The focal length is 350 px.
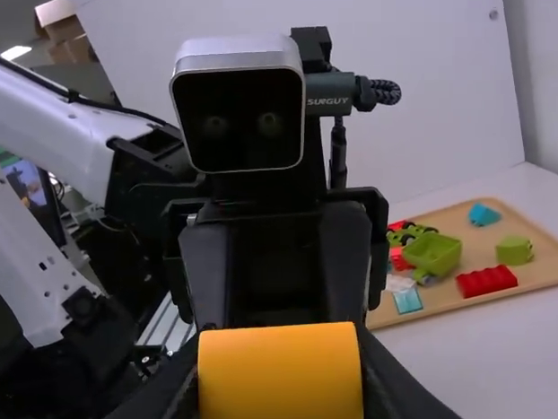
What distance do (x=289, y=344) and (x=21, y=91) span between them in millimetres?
276

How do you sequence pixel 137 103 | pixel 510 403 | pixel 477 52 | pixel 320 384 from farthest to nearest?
pixel 137 103 → pixel 477 52 → pixel 510 403 → pixel 320 384

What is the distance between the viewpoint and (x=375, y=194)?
0.16m

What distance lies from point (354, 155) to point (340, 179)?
0.59 meters

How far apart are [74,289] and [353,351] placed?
0.36 meters

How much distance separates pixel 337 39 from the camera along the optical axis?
671 millimetres

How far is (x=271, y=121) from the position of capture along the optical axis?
4.78 inches

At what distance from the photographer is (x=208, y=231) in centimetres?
13.5

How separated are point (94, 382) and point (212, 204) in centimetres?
29.8

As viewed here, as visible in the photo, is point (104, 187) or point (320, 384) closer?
point (320, 384)

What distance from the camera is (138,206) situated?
0.23 metres

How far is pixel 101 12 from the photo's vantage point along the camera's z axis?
2.191ft

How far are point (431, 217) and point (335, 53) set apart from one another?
36.7 centimetres

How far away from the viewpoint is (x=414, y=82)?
692 millimetres

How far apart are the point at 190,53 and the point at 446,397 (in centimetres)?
38.8

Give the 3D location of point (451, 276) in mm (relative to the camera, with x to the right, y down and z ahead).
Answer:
(246, 96, 496)

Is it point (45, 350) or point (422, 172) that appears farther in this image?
point (422, 172)

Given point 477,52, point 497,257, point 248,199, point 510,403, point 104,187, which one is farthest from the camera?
point 477,52

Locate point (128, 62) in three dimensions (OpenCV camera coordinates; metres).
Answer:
(-0.300, -0.294, 0.703)

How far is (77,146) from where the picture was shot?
0.781ft

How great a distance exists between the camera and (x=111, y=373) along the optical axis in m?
0.36

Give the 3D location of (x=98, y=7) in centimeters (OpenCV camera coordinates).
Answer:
(-34.1, -38.1, 66.4)

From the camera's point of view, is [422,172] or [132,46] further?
[422,172]
